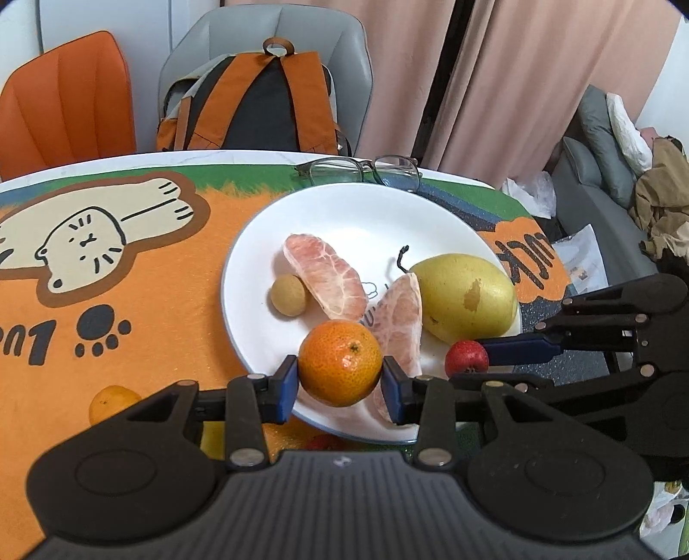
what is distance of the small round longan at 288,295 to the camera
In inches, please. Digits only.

7.9

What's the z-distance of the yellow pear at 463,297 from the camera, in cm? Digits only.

17.8

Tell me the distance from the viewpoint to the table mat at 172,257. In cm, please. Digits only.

23.8

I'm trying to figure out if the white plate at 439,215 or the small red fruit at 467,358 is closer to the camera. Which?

small red fruit

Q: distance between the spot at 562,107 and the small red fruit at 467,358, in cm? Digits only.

186.9

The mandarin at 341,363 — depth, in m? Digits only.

0.136

